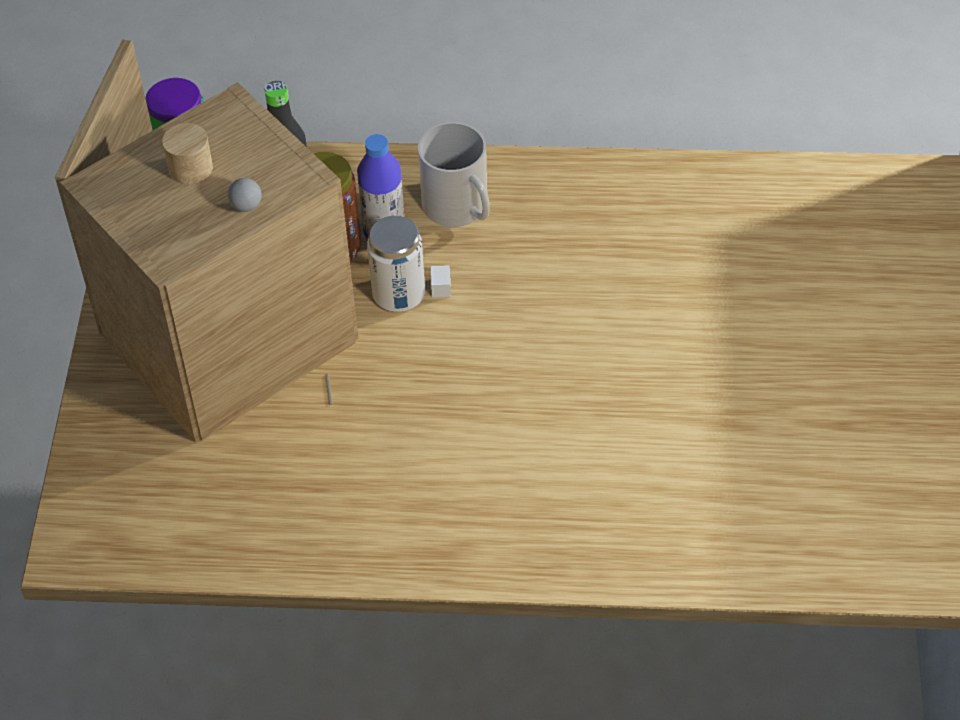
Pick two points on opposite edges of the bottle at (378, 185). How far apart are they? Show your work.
True span ~ 5.5 cm
Edges: (359, 188), (401, 183)
Apparent span = sqrt((401 - 359)**2 + (188 - 183)**2) = 42 px
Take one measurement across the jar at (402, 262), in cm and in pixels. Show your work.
True span ~ 7.0 cm
Edges: (369, 266), (422, 261)
Apparent span = sqrt((422 - 369)**2 + (266 - 261)**2) = 53 px
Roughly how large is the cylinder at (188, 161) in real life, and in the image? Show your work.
True span ~ 7.1 cm
Edges: (181, 124), (193, 183)
Apparent span = sqrt((193 - 181)**2 + (183 - 124)**2) = 60 px
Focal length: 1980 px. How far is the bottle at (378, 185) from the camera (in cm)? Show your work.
Distance = focal length * true span / apparent span = 1980 * 5.5 / 42 = 259.3 cm
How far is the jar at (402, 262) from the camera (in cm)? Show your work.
Distance = focal length * true span / apparent span = 1980 * 7.0 / 53 = 261.5 cm
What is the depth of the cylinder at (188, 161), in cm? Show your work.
Distance = focal length * true span / apparent span = 1980 * 7.1 / 60 = 234.3 cm
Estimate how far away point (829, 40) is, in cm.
382.1
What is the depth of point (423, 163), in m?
2.647
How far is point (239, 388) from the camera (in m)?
2.492
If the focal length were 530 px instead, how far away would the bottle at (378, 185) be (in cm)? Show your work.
Distance = focal length * true span / apparent span = 530 * 5.5 / 42 = 69.4 cm
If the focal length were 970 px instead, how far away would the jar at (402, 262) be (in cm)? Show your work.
Distance = focal length * true span / apparent span = 970 * 7.0 / 53 = 128.1 cm
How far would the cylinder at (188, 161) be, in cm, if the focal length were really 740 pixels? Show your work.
Distance = focal length * true span / apparent span = 740 * 7.1 / 60 = 87.6 cm
